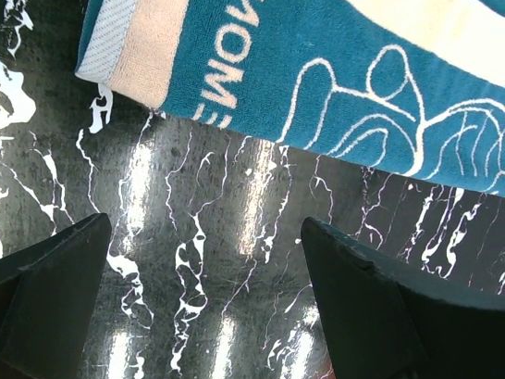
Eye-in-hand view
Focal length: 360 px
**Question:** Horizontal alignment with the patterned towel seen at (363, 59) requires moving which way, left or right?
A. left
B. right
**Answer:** B

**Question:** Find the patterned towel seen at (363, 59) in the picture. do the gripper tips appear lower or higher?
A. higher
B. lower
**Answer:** B

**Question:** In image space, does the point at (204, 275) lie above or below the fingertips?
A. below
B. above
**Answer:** A

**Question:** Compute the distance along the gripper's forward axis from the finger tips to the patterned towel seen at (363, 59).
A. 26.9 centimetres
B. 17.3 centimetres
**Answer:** B

